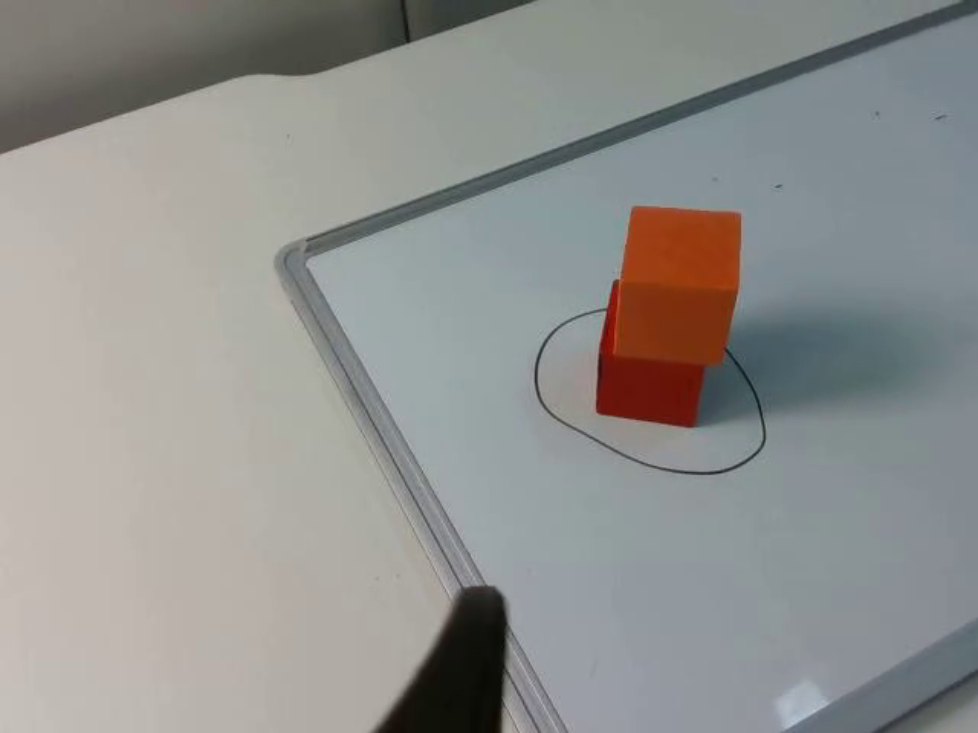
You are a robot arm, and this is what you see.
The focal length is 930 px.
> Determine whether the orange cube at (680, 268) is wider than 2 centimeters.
Yes.
